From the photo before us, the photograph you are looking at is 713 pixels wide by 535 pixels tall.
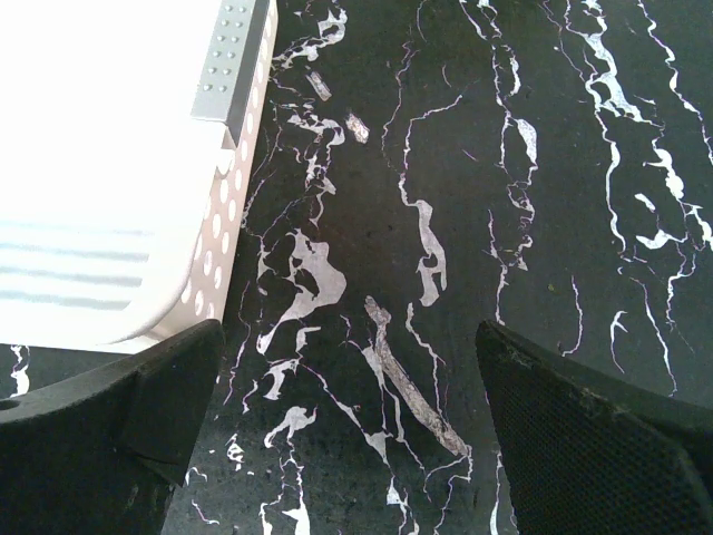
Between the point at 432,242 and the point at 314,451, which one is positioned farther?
the point at 432,242

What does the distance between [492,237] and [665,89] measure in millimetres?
139

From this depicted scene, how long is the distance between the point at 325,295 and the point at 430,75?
0.448 feet

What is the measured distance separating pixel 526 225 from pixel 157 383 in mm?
173

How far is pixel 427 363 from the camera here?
18.4 cm

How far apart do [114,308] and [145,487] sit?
115 millimetres

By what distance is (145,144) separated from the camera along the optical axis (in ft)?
0.700

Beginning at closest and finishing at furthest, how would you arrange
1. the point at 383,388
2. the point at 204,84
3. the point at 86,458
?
the point at 86,458 < the point at 204,84 < the point at 383,388

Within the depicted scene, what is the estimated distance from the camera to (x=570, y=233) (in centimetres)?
20.6

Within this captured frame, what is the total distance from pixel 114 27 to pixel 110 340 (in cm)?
21.6

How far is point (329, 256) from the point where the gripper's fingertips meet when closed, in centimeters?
5.8

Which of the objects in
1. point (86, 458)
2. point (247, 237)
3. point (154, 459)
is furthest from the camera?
point (247, 237)

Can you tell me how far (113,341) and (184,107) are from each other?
0.514 feet

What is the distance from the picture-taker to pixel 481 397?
0.591 feet

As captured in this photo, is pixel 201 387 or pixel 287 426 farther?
pixel 287 426

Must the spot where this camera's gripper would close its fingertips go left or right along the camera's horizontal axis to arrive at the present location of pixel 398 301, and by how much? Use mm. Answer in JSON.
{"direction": "right", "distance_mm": 21}

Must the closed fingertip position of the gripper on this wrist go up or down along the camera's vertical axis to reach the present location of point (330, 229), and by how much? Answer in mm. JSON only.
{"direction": "up", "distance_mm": 40}

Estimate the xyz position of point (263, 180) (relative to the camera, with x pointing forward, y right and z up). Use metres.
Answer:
(0.213, -0.046, 0.045)

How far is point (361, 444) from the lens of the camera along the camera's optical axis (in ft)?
0.568

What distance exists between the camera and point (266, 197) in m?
0.209

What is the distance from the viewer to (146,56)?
0.762ft

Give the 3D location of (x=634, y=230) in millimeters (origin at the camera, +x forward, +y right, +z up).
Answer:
(208, 133, 20)

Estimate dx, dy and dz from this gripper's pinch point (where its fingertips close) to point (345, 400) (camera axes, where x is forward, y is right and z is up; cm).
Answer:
(2.9, -0.2, -3.3)

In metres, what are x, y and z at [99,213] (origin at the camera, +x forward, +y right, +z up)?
(0.202, -0.120, 0.027)

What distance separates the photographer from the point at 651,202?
0.213 metres

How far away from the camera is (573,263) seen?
0.660 ft

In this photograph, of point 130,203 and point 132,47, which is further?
point 132,47
